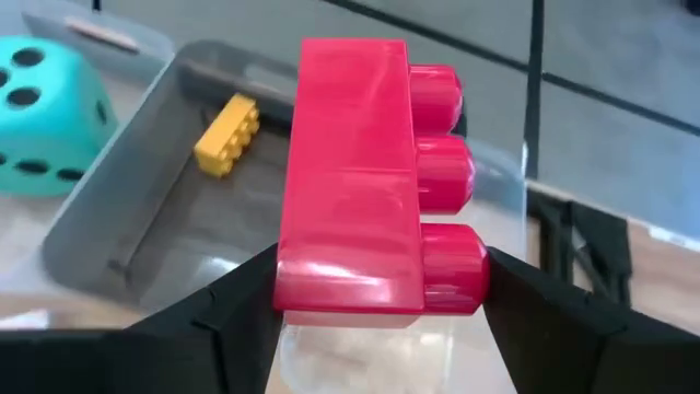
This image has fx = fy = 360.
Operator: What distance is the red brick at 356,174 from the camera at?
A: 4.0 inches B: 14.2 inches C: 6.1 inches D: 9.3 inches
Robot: A
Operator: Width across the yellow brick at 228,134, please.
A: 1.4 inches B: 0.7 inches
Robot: A
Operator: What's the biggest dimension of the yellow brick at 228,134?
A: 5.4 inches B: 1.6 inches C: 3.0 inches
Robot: C
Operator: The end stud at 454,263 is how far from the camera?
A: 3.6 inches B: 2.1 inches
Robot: A
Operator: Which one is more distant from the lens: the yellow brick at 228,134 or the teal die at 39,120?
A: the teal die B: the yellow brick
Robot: B
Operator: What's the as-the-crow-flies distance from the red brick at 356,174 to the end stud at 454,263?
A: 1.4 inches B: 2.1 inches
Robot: A
